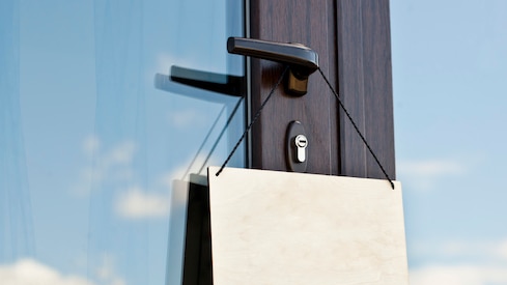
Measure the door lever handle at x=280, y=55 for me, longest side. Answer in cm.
~13 cm
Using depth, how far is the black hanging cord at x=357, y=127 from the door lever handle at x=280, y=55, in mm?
~175 mm
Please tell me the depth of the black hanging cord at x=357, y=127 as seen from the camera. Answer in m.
~2.44 m
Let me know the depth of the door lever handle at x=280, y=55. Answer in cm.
~235 cm
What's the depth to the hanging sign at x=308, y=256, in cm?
~231 cm
